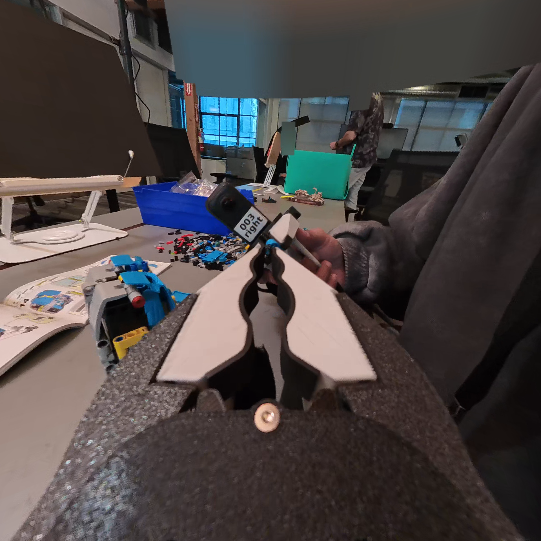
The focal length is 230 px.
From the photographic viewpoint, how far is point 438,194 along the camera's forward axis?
0.288m

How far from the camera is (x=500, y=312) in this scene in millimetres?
158

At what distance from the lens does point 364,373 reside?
65mm

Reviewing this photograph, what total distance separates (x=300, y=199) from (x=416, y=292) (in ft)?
3.555

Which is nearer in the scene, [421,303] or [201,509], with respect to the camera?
[201,509]

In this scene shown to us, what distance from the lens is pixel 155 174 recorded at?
1.929 ft

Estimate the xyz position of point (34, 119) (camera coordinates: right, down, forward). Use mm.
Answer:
(-408, -261, 392)

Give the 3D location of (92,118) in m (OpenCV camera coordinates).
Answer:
(-0.369, -0.316, 0.471)

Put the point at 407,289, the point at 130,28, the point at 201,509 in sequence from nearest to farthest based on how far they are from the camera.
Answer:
the point at 201,509 → the point at 407,289 → the point at 130,28

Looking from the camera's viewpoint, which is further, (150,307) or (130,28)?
(130,28)

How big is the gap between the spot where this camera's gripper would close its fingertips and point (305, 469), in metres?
0.121

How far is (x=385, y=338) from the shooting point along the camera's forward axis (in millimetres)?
75

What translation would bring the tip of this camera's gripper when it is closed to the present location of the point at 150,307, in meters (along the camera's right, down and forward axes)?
(-0.092, 0.043, 0.023)

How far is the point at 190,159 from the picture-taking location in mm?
1842

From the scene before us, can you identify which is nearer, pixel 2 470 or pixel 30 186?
pixel 2 470

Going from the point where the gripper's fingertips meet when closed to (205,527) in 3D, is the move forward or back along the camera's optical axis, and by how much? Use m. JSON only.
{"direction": "back", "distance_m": 0.115}

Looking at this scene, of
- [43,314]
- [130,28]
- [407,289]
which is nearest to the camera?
[43,314]

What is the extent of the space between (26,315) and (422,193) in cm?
56.2

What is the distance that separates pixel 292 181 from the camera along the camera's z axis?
147.1cm

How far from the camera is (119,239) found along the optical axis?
546 mm

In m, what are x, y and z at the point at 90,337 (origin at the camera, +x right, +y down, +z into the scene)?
(-0.211, 0.078, 0.267)

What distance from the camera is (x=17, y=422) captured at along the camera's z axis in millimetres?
181

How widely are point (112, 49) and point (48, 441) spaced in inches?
29.59

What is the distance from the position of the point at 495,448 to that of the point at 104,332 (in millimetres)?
270

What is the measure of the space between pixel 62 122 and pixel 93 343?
1.448 feet

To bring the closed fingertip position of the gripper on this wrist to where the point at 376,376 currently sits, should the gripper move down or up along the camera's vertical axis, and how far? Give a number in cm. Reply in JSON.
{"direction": "down", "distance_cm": 4.4}

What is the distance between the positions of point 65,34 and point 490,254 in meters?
0.777
